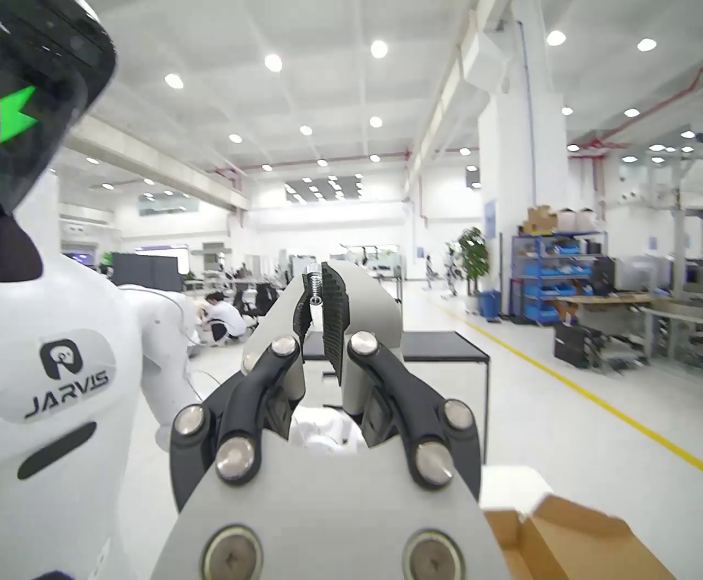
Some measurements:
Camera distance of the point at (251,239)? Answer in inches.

It's about 263.8 inches away.

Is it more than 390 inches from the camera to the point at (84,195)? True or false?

False

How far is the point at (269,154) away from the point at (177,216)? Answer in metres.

Just about 2.724 metres.

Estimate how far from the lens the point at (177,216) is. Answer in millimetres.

It's about 6328 millimetres away.

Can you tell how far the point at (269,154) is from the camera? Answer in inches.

The depth is 264.1 inches.

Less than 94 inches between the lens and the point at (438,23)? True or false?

False

